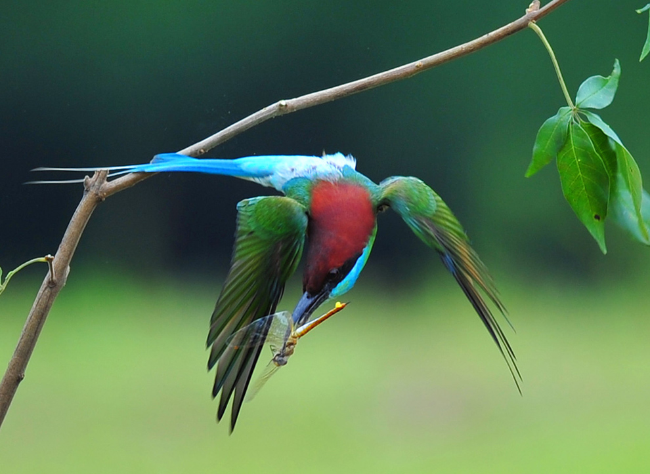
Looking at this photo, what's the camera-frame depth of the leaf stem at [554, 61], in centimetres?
roughly 52.2 cm

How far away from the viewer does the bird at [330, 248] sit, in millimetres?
roughly 503 mm

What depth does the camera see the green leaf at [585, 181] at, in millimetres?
roughly 517 mm

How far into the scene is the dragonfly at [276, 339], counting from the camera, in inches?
roughly 20.0 in

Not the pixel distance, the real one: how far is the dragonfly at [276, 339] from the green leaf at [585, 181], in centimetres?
roughly 15.7 cm

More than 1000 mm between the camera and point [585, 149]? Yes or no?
no

